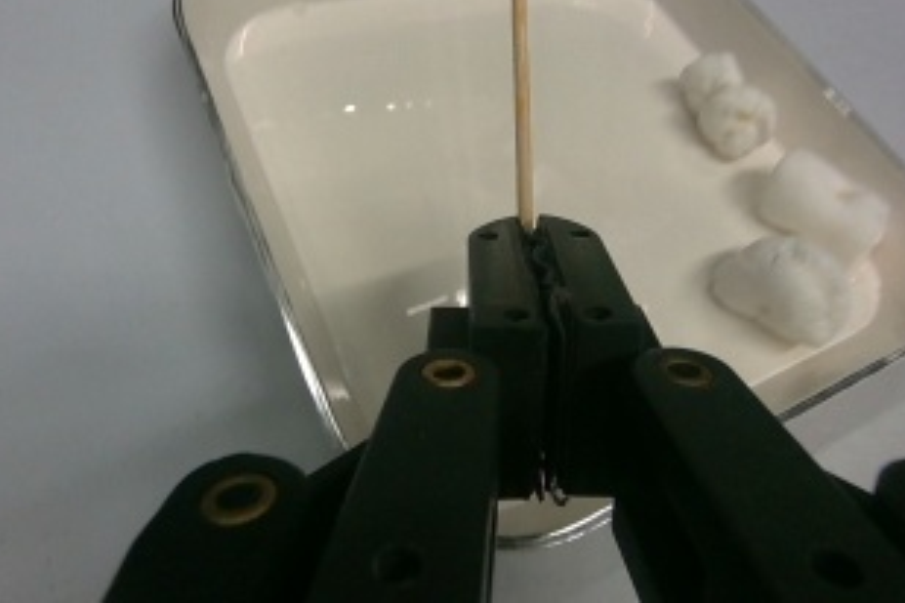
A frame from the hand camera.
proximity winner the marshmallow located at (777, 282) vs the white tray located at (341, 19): the marshmallow
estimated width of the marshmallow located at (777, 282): 2.0 cm
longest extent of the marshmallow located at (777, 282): 2.8 cm
